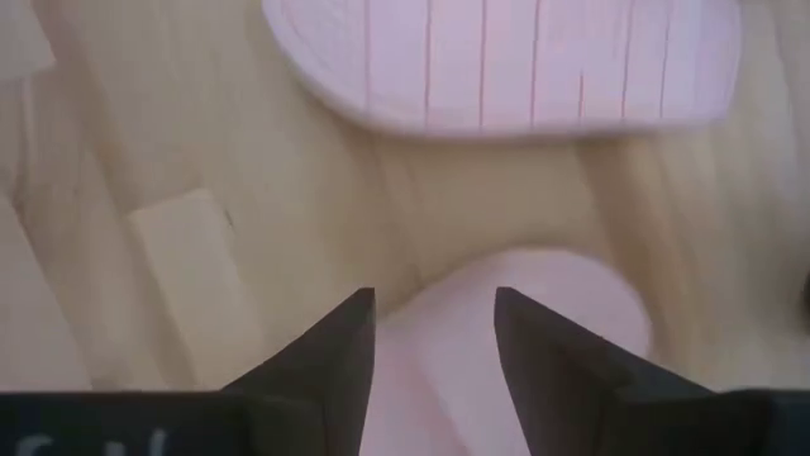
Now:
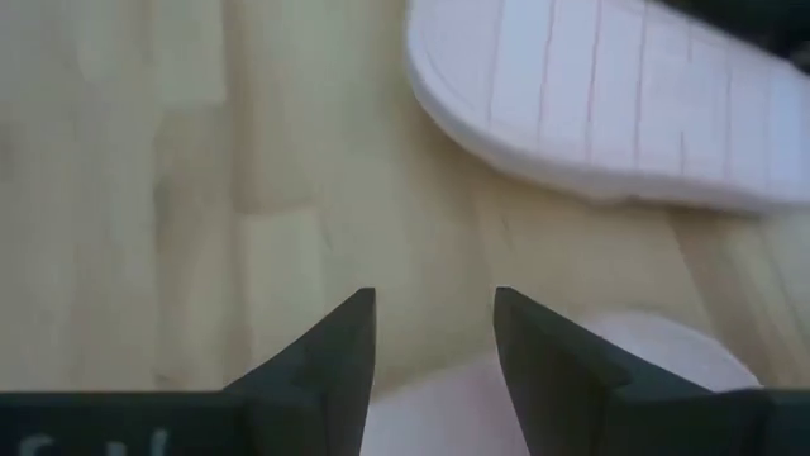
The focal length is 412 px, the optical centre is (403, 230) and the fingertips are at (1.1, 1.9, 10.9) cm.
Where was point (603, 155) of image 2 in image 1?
[496, 119]
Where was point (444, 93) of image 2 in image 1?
[316, 71]
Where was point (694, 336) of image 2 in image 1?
[595, 269]
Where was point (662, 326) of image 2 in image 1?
[564, 264]
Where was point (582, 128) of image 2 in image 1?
[474, 94]
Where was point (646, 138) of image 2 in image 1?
[543, 91]
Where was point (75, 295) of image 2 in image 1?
out of view
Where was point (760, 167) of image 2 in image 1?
[657, 94]
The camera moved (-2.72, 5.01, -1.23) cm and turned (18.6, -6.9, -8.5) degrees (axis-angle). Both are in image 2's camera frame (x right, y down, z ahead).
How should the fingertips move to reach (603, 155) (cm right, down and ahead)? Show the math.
Match in image 1: (496, 119)
Lens distortion: small
Corrected for the turn = (496, 119) rotated by (-18.6, 6.9, 8.5) degrees = (552, 272)
Disparity in y = 272 − 155 = 117 px
Pixels from centre = 272 − 230 = 42 px
Depth = (focal length × move down − pixels from centre × move ahead) / disparity = (412 × 5.01 − 42 × (-1.23)) / 117 = (2064.12 − (-51.66)) / 117 = 2115.78 / 117 = 18.1 cm
Right of the camera = (x − centre x) × depth / focal length = (603 − 403) × 18.1 / 412 = 8.8 cm
Down from the camera = (y − centre y) × depth / focal length = (155 − 230) × 18.1 / 412 = -3.3 cm
Offset = (right, down, depth) − fingertips = (8.8, -3.3, 18.1) − (1.1, 1.9, 10.9) = (7.7, -5.2, 7.2) cm
Between the fingers? no
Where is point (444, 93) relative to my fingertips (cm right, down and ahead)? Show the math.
Match in image 1: (316, 71)
Lens distortion: small
Corrected for the turn = (316, 71) rotated by (-18.6, 6.9, 8.5) degrees = (384, 206)
Disparity in y = 206 − 93 = 113 px
Pixels from centre = 206 − 230 = -24 px
Depth = (focal length × move down − pixels from centre × move ahead) / disparity = (412 × 5.01 − (-24) × (-1.23)) / 113 = (2064.12 − 29.52) / 113 = 2034.6 / 113 = 18.0 cm
Right of the camera = (x − centre x) × depth / focal length = (444 − 403) × 18.0 / 412 = 1.8 cm
Down from the camera = (y − centre y) × depth / focal length = (93 − 230) × 18.0 / 412 = -6.0 cm
Offset = (right, down, depth) − fingertips = (1.8, -6.0, 18.0) − (1.1, 1.9, 10.9) = (0.7, -7.9, 7.1) cm
Between the fingers? no
